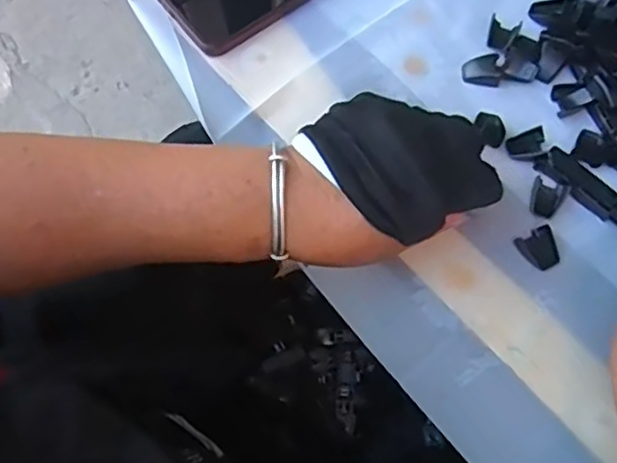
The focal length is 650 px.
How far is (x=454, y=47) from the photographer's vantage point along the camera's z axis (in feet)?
1.37

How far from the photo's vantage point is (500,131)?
395 mm

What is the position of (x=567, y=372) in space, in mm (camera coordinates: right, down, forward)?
(135, 74, 344)

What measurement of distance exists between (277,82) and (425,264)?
5.82 inches

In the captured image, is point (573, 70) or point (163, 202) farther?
point (573, 70)

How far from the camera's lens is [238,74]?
1.365ft

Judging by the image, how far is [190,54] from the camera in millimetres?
422

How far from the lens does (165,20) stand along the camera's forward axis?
43.0cm

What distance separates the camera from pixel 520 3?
0.43m

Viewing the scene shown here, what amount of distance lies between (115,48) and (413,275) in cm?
74.5

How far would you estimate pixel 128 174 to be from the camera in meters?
0.31

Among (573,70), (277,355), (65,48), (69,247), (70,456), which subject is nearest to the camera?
(70,456)

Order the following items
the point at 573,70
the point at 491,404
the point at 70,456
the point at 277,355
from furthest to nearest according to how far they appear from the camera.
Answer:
the point at 277,355 > the point at 573,70 > the point at 491,404 > the point at 70,456

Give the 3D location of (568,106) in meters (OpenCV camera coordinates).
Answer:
(0.160, -0.077, 0.404)

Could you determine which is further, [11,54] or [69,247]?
[11,54]

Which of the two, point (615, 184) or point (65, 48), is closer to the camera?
point (615, 184)

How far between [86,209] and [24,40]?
31.99 inches

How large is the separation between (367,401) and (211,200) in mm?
302

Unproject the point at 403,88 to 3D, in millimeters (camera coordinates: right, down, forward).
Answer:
(59, -88, 403)

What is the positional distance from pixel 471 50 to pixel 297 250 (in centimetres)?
19.2

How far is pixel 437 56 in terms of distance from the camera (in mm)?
415

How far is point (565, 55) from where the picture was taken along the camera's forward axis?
41.0 cm

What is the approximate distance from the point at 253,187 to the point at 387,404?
303 millimetres
